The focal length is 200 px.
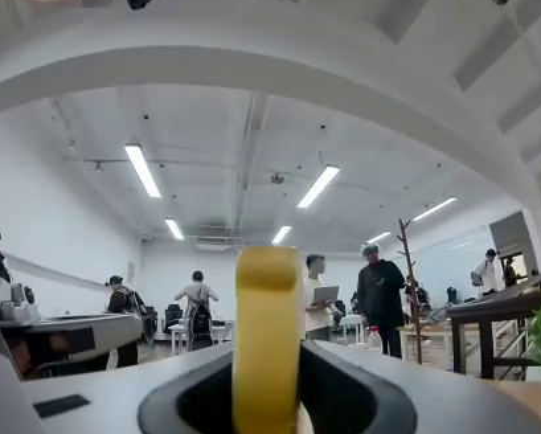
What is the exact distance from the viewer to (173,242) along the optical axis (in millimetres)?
6143

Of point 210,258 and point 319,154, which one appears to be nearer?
point 319,154

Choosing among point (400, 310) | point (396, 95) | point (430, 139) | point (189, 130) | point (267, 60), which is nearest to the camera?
point (267, 60)

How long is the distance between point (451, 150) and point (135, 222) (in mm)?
6559

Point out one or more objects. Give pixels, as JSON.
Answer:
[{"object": "yellow crust", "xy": [267, 306]}]

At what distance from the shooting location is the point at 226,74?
94.3 cm

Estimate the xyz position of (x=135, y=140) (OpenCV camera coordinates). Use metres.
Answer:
(-2.133, -1.259, 2.837)

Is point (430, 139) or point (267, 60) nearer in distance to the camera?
point (267, 60)

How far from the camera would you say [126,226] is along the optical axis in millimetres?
4977

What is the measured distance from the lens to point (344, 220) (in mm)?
6313

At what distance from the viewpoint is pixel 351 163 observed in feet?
12.98

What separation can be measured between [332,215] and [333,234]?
1.27m

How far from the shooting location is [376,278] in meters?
2.17

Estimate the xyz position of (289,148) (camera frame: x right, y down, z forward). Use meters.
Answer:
(0.327, -1.235, 3.579)

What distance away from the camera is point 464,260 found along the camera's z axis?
380.1 cm

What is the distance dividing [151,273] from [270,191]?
4.49 meters

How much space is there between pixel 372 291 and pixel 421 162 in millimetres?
3339

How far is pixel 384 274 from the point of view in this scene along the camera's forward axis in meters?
2.13
